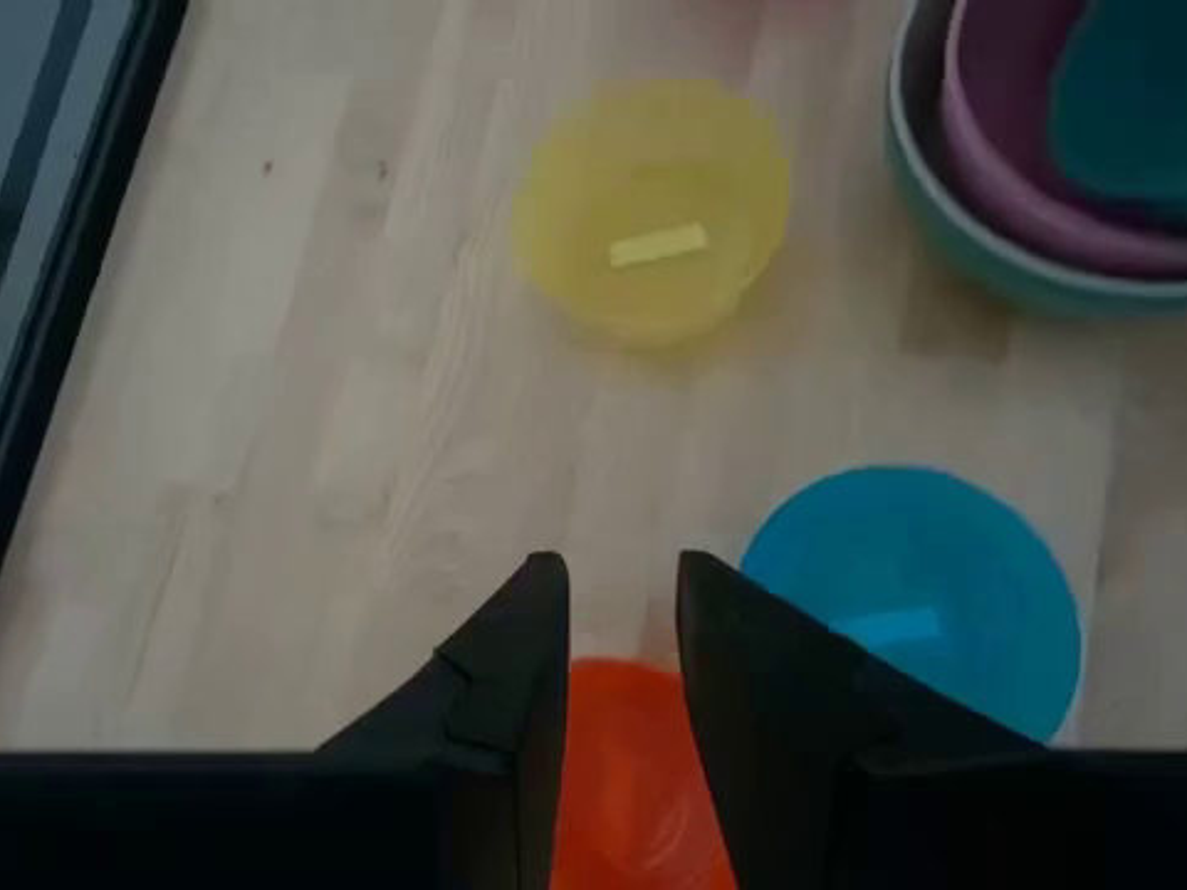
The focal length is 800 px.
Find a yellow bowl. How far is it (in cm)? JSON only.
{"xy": [654, 199], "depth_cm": 38.7}
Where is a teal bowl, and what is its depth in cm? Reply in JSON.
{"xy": [1042, 285], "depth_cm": 28.1}
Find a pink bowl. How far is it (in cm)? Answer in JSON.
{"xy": [982, 40], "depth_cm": 28.1}
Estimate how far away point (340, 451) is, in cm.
39.9
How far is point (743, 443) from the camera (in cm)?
35.7
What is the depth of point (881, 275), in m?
0.359
